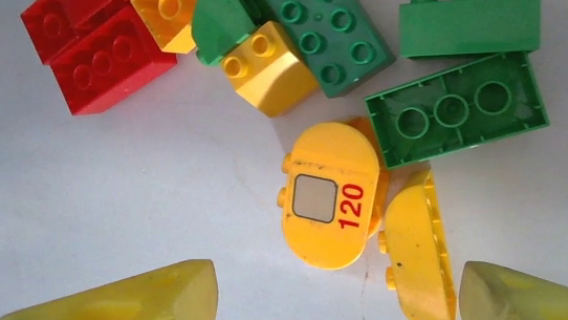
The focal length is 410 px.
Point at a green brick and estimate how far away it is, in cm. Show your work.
Location: (485, 101)
Endpoints: (377, 135), (536, 85)
Apparent size = √((536 − 377)² + (135 − 85)²) = 167 px
Real size ≈ 6.2 cm
Depth = focal length × real size ÷ apparent size = 410 × 6.2 ÷ 167 = 15.2 cm
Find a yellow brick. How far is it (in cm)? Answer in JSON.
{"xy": [164, 2], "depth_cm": 19.8}
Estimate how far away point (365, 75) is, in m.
0.173
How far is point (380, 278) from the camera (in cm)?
20.1
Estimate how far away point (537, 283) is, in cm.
7.9
